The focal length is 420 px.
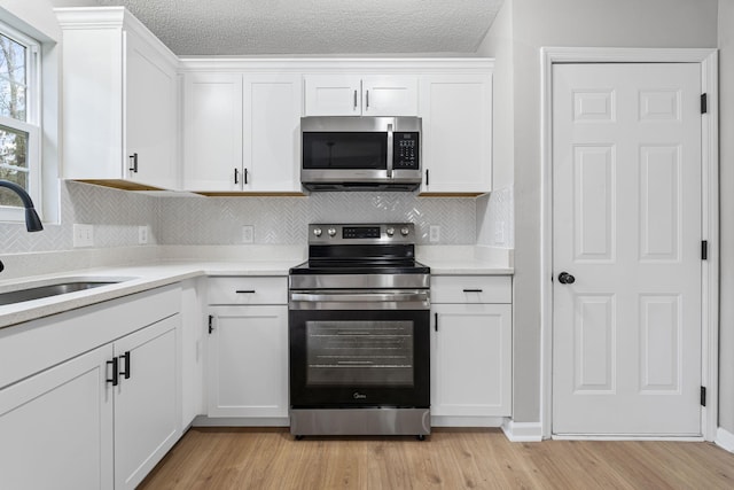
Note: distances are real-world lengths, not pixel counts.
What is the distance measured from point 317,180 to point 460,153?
916 millimetres

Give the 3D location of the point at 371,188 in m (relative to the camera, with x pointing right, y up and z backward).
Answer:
(0.03, 0.38, -2.79)

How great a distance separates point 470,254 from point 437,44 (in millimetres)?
1498

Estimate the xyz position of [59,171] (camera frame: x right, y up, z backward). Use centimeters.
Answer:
(-152, 36, -206)

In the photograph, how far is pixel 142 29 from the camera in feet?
7.09

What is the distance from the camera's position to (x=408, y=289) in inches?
89.0

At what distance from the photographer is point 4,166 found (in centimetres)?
187

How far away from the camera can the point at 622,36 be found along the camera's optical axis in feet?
7.36

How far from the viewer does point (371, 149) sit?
8.29 ft

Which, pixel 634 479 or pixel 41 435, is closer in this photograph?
pixel 41 435

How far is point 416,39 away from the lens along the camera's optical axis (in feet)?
9.37

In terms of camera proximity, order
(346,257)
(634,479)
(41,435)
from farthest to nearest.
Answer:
(346,257)
(634,479)
(41,435)

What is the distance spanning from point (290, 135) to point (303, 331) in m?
1.21

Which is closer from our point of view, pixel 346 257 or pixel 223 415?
pixel 223 415

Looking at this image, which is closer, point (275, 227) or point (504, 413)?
point (504, 413)

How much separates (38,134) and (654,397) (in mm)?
3461

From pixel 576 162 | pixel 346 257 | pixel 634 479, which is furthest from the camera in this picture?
pixel 346 257

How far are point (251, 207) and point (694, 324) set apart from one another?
9.16ft

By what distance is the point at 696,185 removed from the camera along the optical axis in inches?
88.1

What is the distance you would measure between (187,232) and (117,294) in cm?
156

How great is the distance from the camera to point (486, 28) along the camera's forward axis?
2707 millimetres

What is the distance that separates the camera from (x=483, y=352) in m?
2.30

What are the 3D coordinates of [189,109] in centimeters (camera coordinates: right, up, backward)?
(-111, 84, -260)
